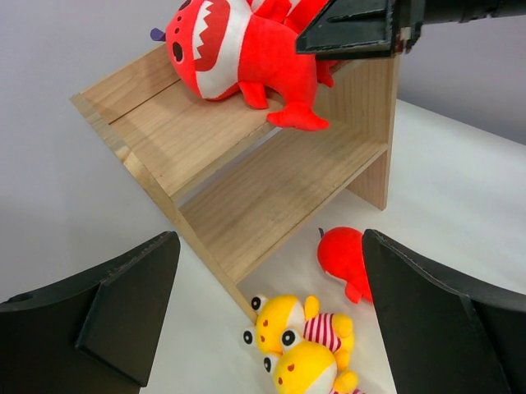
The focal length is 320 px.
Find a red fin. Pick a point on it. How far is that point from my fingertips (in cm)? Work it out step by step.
Where the fingertips would meet: at (269, 238), depth ≈ 14.9 cm
Red fin: at (255, 94), depth ≈ 37.0 cm
Forward = object depth − fingertip depth = 37.0 − 14.9 = 22.1 cm
Right of the fingertips ≈ -1.5 cm
Down from the fingertips ≈ -13.8 cm
Distance = √(forward² + right² + down²) = √(22.1² + (-1.5)² + (-13.8)²) = 26.1 cm
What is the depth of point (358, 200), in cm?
78.3
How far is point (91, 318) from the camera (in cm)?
8.0
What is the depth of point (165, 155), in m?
0.37
